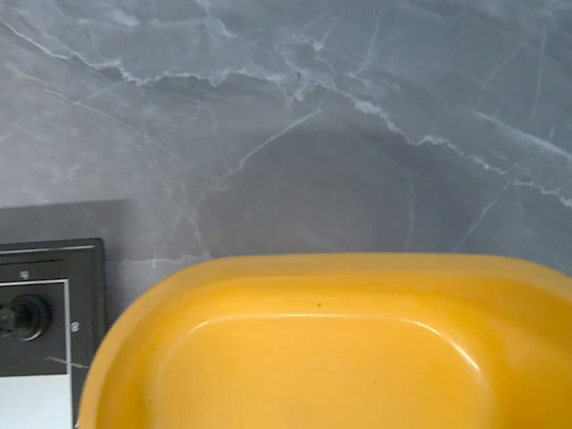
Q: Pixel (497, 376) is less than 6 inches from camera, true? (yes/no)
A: No.
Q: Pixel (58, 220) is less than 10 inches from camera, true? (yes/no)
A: Yes.
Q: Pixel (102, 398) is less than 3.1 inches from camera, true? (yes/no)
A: No.
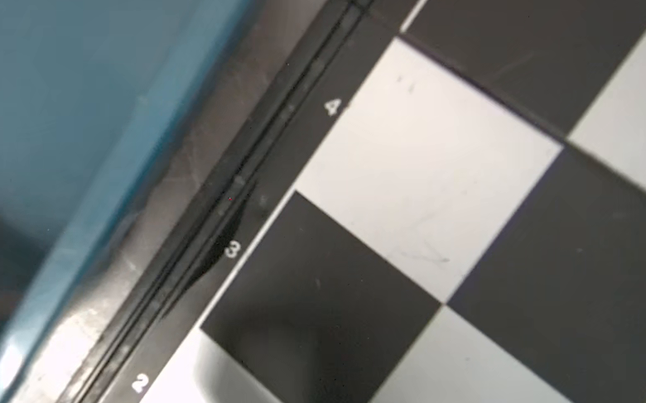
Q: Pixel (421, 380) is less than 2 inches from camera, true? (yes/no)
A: No.
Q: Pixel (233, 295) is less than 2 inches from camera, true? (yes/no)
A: No.
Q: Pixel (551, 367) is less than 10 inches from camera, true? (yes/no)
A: Yes.
